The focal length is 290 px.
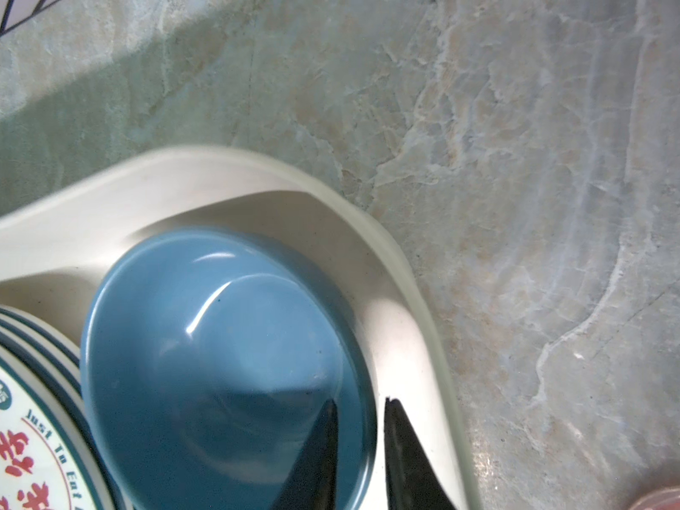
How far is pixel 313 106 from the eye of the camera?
128 millimetres

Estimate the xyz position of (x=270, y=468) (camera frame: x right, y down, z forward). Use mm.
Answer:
(-29, 84, 125)

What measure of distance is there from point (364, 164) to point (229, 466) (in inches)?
5.27

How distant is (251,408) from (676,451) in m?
0.174

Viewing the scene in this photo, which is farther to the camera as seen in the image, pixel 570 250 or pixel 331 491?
pixel 570 250

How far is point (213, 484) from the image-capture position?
123 millimetres

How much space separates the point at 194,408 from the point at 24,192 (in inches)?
6.55

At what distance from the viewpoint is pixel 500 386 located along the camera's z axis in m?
0.119

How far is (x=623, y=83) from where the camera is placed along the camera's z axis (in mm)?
95

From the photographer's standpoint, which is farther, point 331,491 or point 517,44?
point 517,44

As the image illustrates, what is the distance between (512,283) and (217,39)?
16.7cm

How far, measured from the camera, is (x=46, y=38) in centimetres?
16.5

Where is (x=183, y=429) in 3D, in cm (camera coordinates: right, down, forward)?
(-6.6, 7.0, 12.8)

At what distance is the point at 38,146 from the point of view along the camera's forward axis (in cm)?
17.6

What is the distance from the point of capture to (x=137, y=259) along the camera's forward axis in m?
0.108

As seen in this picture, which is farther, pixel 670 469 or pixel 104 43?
pixel 104 43

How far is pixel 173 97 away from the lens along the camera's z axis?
0.484 ft
